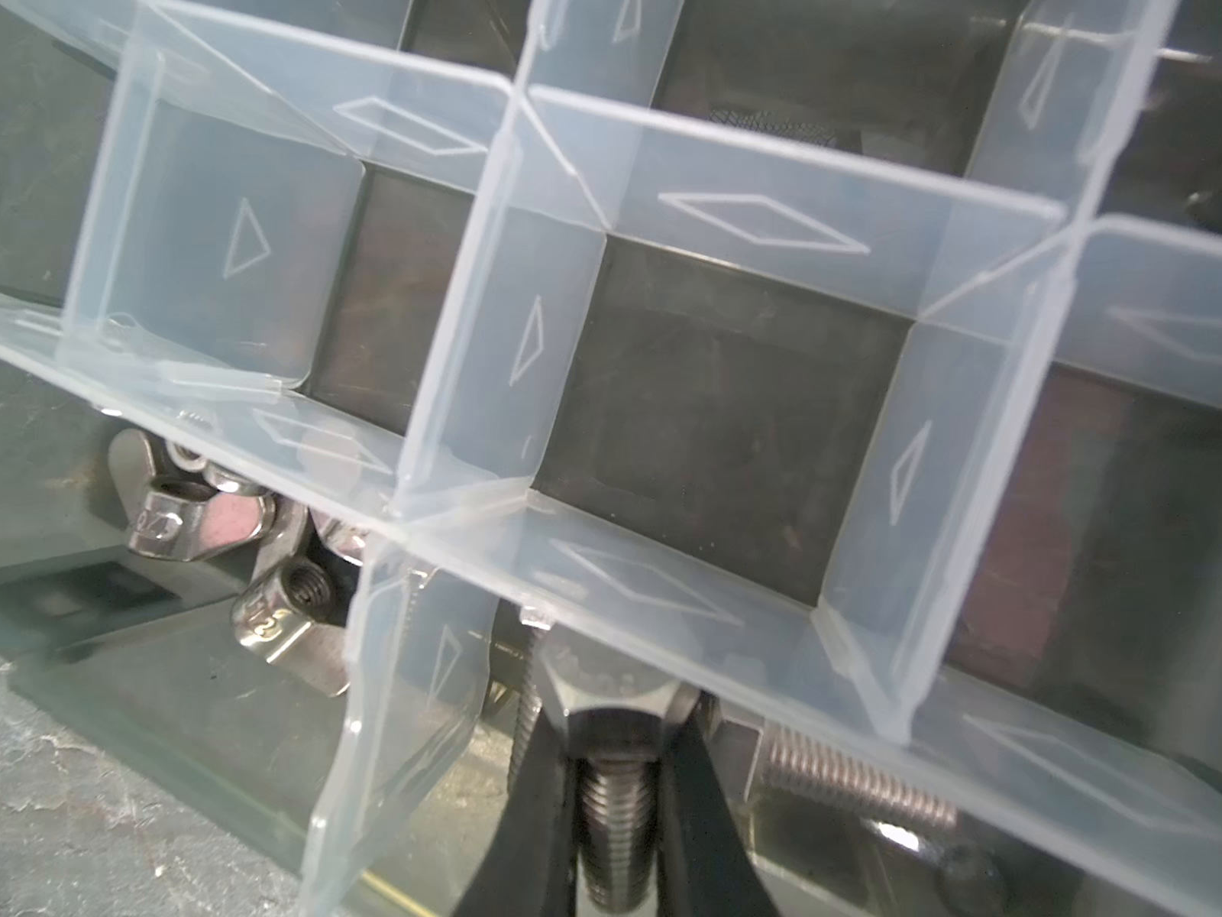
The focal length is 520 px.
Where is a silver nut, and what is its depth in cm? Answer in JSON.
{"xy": [191, 523], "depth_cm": 13.9}
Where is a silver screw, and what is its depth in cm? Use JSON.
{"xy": [619, 785], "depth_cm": 6.7}
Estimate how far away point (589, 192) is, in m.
0.100
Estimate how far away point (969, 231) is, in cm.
6.7
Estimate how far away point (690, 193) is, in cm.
8.6
